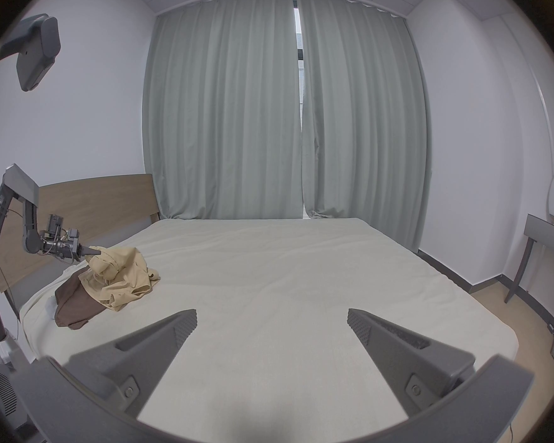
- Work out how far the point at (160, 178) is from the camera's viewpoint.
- About 136.3 centimeters.
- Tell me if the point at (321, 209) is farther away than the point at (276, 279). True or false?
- True.
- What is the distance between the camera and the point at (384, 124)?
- About 118.6 centimeters.
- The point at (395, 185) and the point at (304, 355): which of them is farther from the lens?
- The point at (395, 185).
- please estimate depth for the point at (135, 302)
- About 41.0 centimeters.
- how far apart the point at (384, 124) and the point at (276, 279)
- About 157.1 centimeters.
